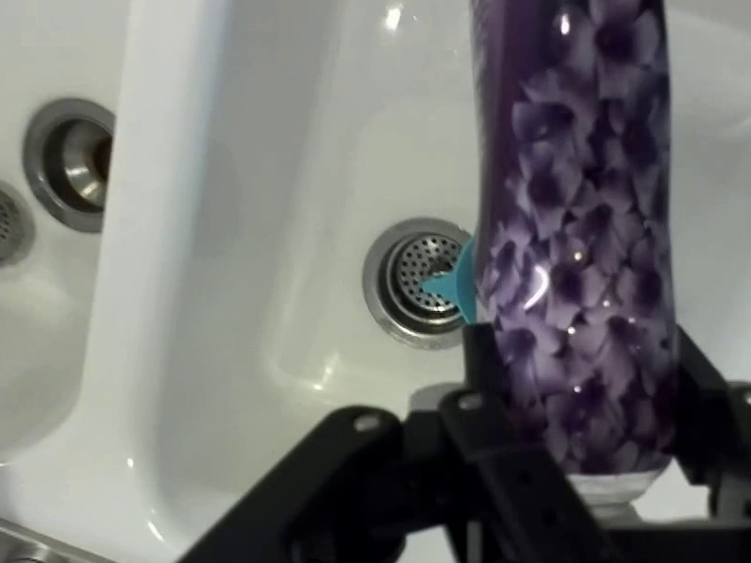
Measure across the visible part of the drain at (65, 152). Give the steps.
Actual size ≈ 10.5 cm
Edge pixels: (58, 221), (72, 98)
Apparent size = √((72 − 58)² + (221 − 98)²) = 124 px
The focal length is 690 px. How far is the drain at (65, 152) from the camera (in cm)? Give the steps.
Depth = focal length × actual size ÷ apparent size = 690 × 10.5 ÷ 124 = 58.4 cm
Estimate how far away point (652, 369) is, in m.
0.15
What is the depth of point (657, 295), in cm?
14.5
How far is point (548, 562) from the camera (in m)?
0.08
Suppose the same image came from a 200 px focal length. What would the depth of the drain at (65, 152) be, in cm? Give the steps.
Depth = focal length × actual size ÷ apparent size = 200 × 10.5 ÷ 124 = 16.9 cm
